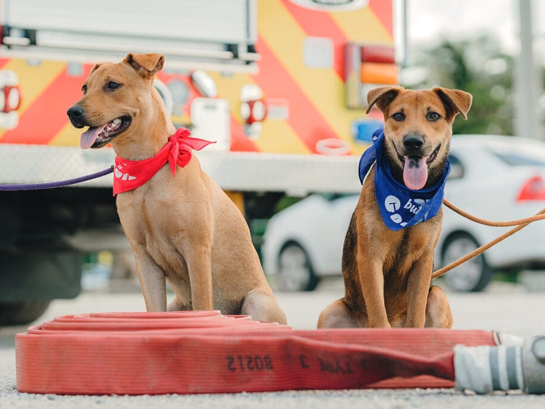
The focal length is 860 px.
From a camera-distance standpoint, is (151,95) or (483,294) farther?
(483,294)

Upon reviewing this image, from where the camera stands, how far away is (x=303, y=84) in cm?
542

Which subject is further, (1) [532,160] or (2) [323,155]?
(1) [532,160]

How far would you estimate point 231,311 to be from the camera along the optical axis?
395 centimetres

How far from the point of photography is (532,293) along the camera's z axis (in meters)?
12.7

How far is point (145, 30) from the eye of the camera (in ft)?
16.4

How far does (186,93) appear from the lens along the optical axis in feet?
16.4

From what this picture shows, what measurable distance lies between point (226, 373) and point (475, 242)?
8029 millimetres

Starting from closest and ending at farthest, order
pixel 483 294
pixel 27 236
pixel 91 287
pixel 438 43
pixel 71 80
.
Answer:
pixel 71 80, pixel 27 236, pixel 483 294, pixel 91 287, pixel 438 43

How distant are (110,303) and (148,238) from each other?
6594 mm

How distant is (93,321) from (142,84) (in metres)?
1.14

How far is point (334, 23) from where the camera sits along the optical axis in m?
5.55

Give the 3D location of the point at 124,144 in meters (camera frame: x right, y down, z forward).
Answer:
(-0.65, -0.26, 3.76)

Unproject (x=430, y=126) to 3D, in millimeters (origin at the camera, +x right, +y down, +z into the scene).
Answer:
(659, -327, 3571)

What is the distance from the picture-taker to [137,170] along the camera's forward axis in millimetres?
3655

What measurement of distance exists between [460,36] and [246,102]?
39298 millimetres

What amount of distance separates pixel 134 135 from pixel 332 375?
1.49 meters

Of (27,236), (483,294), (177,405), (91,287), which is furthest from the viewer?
(91,287)

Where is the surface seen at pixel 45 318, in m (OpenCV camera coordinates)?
(-2.17, 1.09, 8.19)

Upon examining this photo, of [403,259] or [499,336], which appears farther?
[403,259]

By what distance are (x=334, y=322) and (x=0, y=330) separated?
3.72m

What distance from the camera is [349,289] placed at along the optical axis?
13.1 feet

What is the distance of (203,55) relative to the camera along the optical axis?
509 cm
